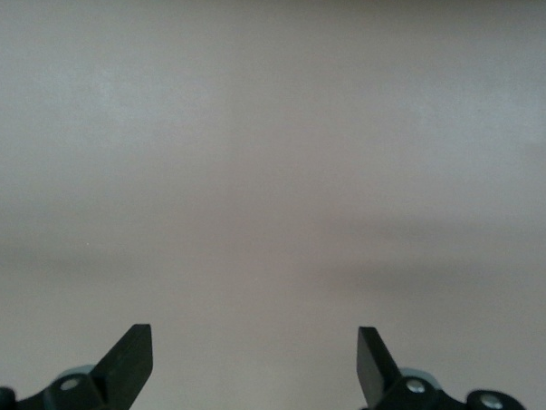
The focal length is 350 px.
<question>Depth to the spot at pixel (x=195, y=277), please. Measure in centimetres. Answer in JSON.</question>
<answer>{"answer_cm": 57.6}</answer>
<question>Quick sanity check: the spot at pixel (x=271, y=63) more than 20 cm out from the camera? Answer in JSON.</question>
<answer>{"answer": true}</answer>
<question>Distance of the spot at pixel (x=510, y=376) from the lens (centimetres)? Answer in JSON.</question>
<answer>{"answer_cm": 60.0}</answer>
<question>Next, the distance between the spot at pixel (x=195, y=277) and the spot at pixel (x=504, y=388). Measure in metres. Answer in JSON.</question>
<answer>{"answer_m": 0.576}</answer>
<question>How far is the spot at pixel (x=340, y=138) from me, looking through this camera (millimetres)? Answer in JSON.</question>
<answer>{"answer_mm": 538}</answer>
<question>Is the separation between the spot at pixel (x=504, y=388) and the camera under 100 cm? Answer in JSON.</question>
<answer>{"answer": true}</answer>
